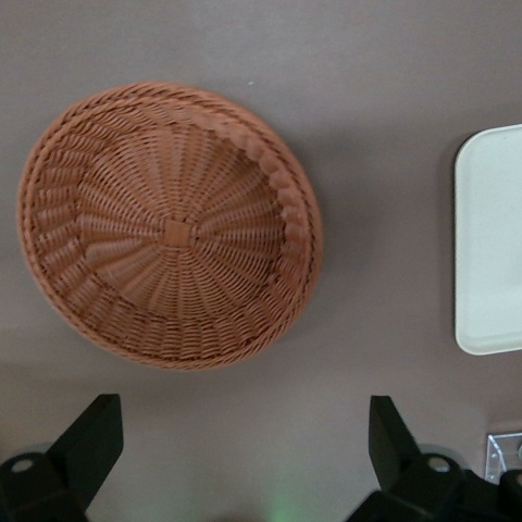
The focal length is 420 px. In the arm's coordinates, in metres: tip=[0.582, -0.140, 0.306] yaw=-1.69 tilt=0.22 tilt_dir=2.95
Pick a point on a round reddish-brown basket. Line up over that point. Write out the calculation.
Round reddish-brown basket: pixel (170, 218)
Going straight down, the gripper lands at: (270, 211)
Offset right in the picture ≈ -0.105 m
Offset up in the picture ≈ -0.007 m
Picture right, in the arm's axes = (cos(yaw), sin(yaw)) = (cos(-1.69), sin(-1.69)) = (-0.119, -0.993)
Picture up, in the arm's axes = (-sin(yaw), cos(yaw)) = (0.993, -0.119)
Move = offset right × picture right + offset up × picture up = -0.105 × (-0.119, -0.993) + (-0.007) × (0.993, -0.119) = (0.006, 0.105) m
Target = tip + move = (0.582, -0.140) + (0.006, 0.105) = (0.588, -0.035) m
Distance to move = √(0.006² + 0.105²) = 0.105 m
Already lined up (within 0.02 m)? 0.105 ≥ 0.02, so no
